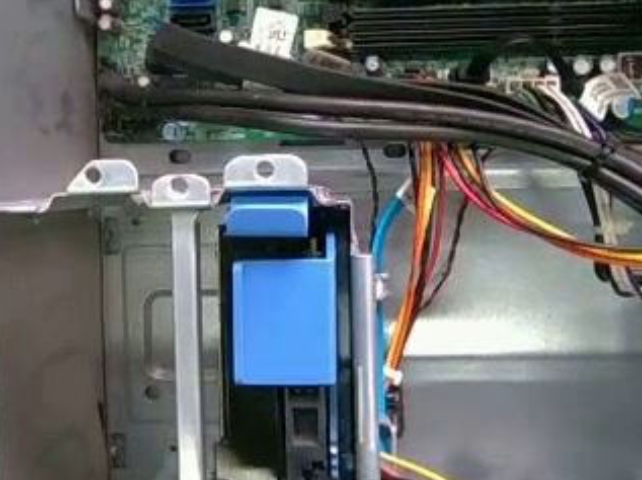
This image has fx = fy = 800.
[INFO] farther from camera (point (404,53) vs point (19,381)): point (404,53)
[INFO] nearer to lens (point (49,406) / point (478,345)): point (49,406)
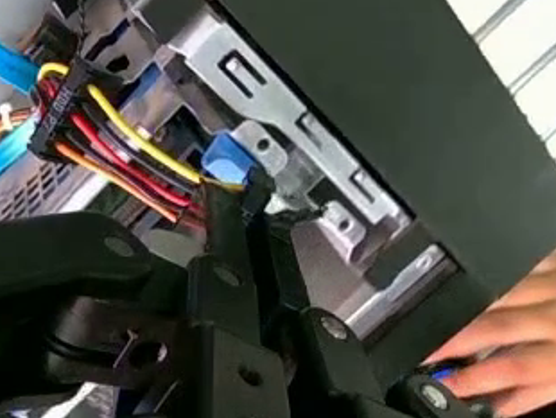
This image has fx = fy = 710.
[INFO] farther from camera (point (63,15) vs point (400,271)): point (63,15)
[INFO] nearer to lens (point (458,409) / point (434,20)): point (458,409)
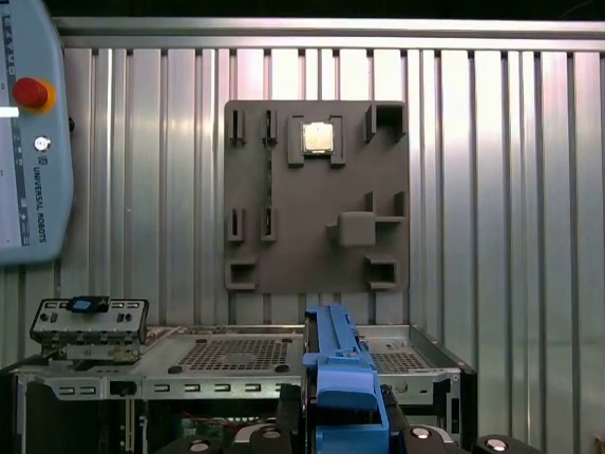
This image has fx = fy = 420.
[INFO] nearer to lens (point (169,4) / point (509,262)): point (509,262)
